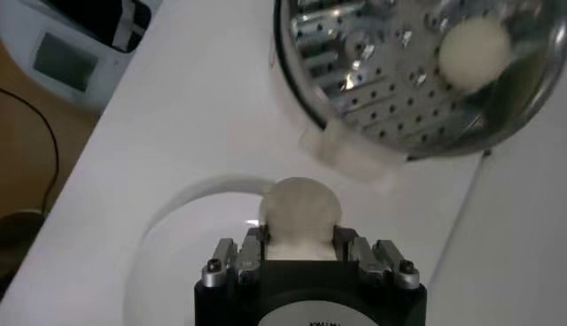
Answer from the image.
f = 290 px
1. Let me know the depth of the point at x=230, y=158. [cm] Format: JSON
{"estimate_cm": 45.8}
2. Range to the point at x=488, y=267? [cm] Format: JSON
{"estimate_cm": 50.2}
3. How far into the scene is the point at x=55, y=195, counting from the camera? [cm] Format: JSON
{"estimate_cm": 107.3}
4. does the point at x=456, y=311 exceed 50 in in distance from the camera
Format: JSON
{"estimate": false}
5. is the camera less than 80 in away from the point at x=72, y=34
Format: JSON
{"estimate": true}
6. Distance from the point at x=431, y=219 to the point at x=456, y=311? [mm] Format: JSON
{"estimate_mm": 162}
